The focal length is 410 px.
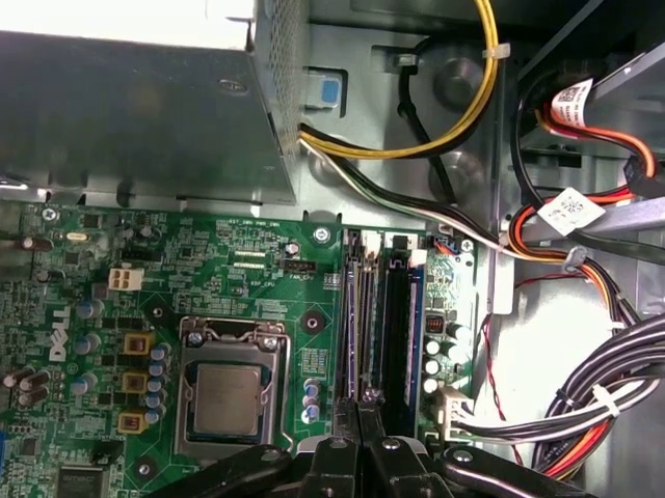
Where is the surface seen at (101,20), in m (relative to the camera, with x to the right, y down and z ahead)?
(-0.036, -0.036, 0.063)

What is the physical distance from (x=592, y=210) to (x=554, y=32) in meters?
0.130

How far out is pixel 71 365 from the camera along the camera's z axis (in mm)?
197

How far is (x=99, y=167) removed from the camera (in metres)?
0.155

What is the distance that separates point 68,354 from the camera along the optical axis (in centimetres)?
19.8

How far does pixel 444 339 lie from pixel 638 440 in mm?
131

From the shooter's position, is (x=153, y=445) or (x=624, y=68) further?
(x=153, y=445)

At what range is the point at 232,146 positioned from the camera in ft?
0.380

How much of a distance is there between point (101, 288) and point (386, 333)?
0.138m

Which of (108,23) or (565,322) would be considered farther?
(565,322)

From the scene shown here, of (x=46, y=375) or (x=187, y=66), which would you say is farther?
(x=46, y=375)

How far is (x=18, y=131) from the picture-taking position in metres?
0.114

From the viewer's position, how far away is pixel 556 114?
0.159m

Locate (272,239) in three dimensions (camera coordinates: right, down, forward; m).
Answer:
(-0.029, -0.008, 0.204)

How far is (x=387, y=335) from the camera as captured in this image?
19.5 cm

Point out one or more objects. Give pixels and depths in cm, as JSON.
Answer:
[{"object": "green board", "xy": [260, 269], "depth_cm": 20.3}]

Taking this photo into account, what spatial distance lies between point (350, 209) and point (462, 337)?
85mm

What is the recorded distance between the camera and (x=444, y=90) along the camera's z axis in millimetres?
221
